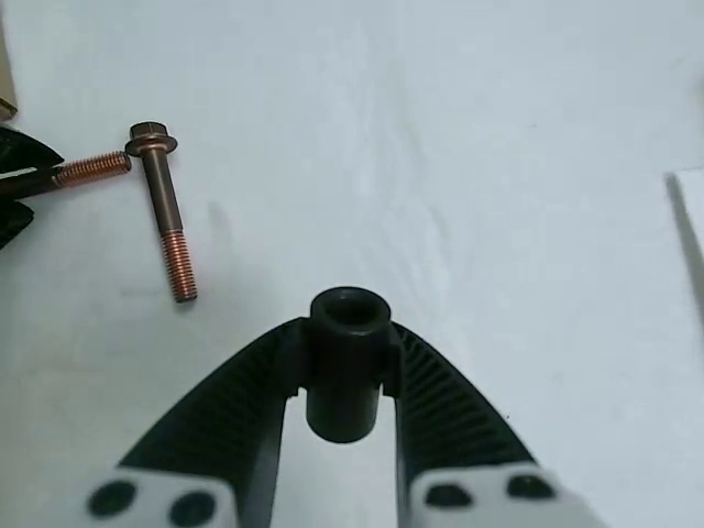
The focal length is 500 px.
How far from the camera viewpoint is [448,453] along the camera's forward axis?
0.284 feet

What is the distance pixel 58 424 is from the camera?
19.8 centimetres

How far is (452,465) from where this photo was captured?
8.3cm

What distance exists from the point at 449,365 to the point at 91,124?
0.592ft

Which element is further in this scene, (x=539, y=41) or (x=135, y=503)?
(x=539, y=41)

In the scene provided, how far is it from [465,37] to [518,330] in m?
0.121

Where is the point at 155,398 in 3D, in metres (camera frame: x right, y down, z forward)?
(-0.076, 0.056, 0.197)

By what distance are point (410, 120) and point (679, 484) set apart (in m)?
0.173

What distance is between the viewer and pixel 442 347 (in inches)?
7.64

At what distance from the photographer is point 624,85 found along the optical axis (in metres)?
0.202

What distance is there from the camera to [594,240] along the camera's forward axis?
0.196 m

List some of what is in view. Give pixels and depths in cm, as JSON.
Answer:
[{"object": "upright black sleeve", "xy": [349, 331], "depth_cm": 11.8}]

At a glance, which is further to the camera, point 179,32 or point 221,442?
point 179,32

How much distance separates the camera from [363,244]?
0.653 feet

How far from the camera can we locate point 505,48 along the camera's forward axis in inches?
8.08

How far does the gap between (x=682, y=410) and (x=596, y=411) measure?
0.106ft

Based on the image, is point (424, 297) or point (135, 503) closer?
point (135, 503)

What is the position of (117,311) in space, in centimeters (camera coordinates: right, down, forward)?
(-9.3, 2.2, 20.1)
